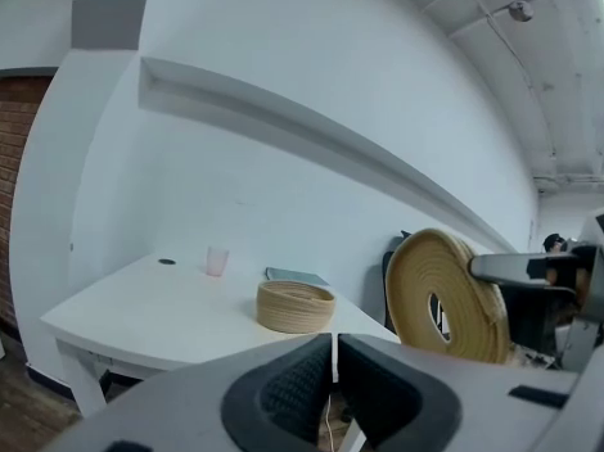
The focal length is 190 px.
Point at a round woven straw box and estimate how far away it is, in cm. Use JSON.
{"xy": [291, 307], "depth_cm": 42.2}
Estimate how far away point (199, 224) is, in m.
0.726
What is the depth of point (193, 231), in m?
0.716
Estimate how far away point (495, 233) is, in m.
1.787
